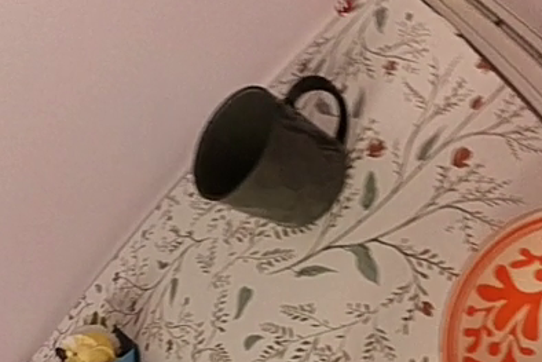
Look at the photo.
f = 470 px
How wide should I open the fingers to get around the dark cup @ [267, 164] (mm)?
116 millimeters

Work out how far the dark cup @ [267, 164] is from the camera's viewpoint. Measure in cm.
30.2 centimeters

